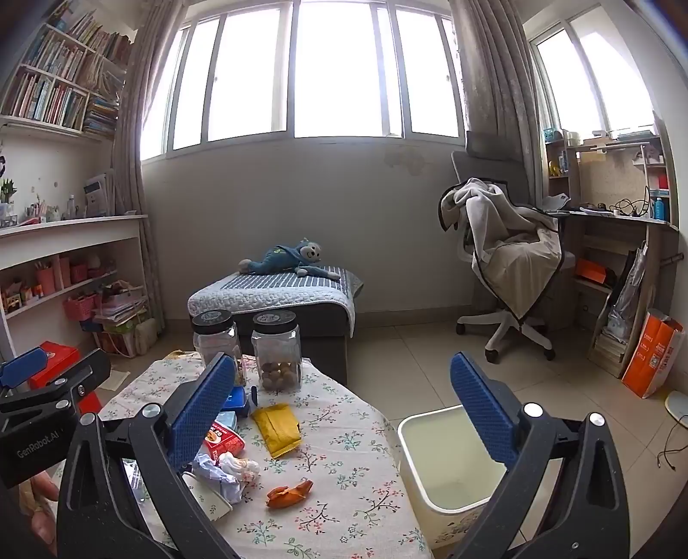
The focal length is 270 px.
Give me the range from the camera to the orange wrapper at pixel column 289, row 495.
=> Somewhere near 0.264m.
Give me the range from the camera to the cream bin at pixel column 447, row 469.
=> Somewhere near 0.450m.
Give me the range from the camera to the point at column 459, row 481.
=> Somewhere near 0.428m.
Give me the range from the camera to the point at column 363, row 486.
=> Somewhere near 0.295m.
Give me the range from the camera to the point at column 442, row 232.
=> Somewhere near 1.432m.
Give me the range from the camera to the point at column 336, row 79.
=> Somewhere near 1.229m.
